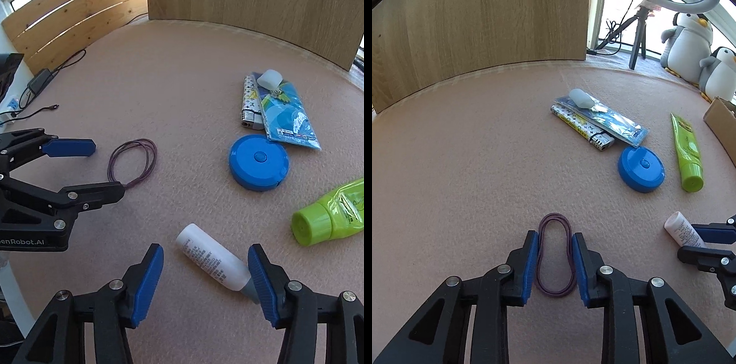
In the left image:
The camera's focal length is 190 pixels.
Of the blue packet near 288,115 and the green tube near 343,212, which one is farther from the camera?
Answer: The blue packet is the more distant one.
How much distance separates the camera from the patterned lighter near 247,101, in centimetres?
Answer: Close to 17.6 centimetres.
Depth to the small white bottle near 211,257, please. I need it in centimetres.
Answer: Roughly 11.3 centimetres.
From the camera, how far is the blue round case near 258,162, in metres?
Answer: About 0.140 metres.
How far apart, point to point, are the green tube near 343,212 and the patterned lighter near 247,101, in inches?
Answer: Roughly 5.4 inches.
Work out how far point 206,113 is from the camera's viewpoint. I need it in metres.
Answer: The depth is 0.191 metres.
